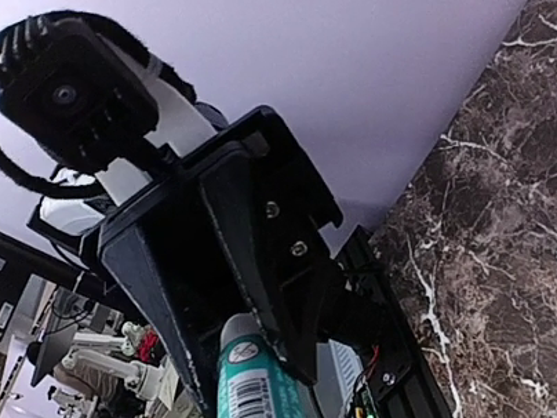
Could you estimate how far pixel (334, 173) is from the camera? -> roughly 0.691 m
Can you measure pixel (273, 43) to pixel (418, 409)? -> roughly 0.479 m
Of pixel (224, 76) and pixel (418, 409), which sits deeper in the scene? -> pixel (224, 76)
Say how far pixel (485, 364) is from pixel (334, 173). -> roughly 0.379 m
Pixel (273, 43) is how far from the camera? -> roughly 0.608 m
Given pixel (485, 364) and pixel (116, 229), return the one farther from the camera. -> pixel (485, 364)
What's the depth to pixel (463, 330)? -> roughly 0.428 m
